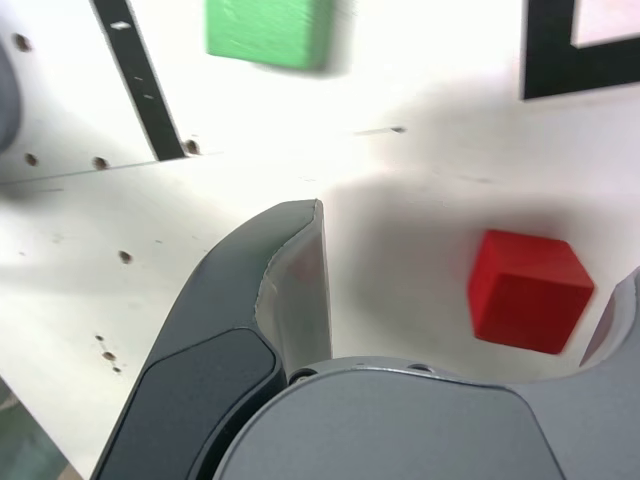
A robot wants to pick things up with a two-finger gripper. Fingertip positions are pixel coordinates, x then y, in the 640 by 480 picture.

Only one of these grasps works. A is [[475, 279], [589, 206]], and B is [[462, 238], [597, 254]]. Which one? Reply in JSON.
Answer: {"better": "B", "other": "finger_hits_object"}

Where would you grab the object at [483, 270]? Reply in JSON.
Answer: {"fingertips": [[453, 316], [598, 230]]}

